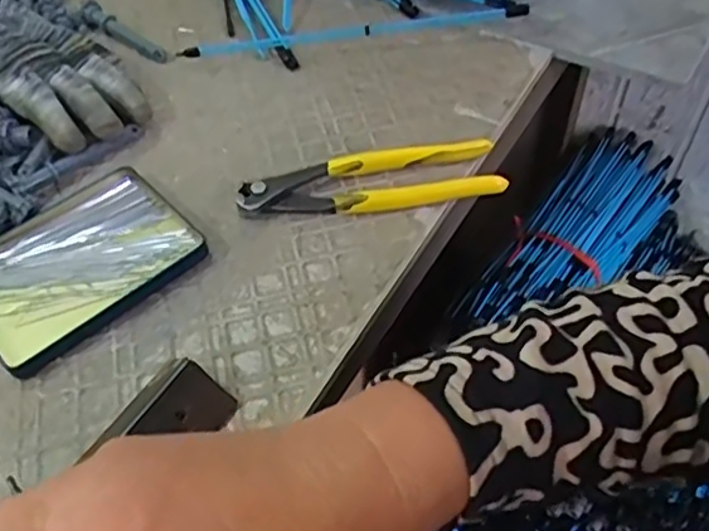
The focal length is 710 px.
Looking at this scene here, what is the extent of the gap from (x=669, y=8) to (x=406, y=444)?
0.506 meters

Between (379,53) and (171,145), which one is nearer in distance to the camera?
(171,145)

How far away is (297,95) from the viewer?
517mm

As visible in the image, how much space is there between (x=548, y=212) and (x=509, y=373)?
1.684ft

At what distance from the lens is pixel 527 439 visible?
222mm

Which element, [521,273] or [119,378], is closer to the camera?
[119,378]

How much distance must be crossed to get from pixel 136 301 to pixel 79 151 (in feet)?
0.415

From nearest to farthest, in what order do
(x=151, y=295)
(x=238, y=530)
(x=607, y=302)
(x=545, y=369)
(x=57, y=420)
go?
(x=238, y=530) < (x=545, y=369) < (x=607, y=302) < (x=57, y=420) < (x=151, y=295)

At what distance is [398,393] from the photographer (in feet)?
0.745

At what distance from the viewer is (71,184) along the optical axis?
0.470 metres

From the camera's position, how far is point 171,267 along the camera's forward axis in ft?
1.378

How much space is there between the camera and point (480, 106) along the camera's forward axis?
50.4 cm

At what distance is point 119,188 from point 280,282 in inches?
5.33

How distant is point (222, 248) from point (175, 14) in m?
0.261

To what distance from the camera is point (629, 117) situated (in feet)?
2.500

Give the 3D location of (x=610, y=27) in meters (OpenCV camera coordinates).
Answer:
(0.201, -0.187, 0.557)

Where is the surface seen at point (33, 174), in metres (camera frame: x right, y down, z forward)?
(-0.206, -0.059, 0.453)

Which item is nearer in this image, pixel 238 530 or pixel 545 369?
pixel 238 530

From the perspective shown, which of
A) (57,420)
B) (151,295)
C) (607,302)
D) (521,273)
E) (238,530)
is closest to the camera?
(238,530)

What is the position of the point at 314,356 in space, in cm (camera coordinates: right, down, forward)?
(-2.2, 4.9, 38.0)

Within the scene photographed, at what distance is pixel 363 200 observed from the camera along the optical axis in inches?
17.10

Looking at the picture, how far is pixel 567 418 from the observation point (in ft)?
0.774

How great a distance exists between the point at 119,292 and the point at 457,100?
0.267 meters
